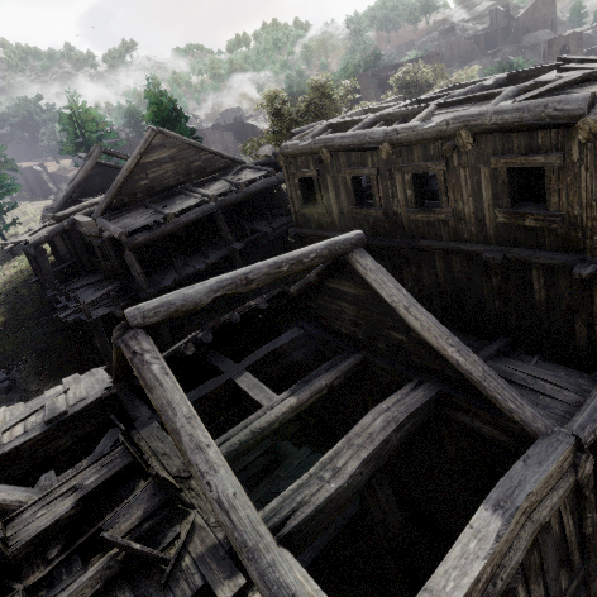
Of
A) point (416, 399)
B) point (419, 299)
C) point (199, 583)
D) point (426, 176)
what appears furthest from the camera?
point (426, 176)

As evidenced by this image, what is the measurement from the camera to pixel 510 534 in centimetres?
556

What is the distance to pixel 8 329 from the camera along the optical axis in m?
22.8

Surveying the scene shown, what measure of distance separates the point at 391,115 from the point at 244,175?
11483mm

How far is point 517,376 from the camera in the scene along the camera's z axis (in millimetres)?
8194

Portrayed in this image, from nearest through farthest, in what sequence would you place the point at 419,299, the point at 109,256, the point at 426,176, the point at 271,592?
the point at 271,592 < the point at 419,299 < the point at 426,176 < the point at 109,256

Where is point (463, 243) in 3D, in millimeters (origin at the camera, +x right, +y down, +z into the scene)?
(3954, -1339, 9435)

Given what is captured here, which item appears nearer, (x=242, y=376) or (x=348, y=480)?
(x=348, y=480)

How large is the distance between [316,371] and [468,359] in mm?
3545

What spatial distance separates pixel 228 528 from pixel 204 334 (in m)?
5.09

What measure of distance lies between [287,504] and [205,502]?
138 cm

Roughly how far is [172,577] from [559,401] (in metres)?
6.97

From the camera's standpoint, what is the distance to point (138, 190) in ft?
63.8

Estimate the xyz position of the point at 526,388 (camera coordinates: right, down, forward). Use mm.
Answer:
(4467, 1734, 7909)

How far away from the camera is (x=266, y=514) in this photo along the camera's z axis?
21.9 ft

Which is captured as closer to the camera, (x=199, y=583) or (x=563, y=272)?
(x=199, y=583)

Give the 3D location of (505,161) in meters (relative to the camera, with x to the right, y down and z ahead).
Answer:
(4.12, -2.74, 7.69)

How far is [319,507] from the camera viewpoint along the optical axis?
658 cm

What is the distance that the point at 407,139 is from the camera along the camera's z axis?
30.1ft

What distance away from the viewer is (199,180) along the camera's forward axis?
21199mm

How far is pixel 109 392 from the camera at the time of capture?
31.4 feet

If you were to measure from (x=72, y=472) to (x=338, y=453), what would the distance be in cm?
532

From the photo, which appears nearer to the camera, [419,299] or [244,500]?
[244,500]
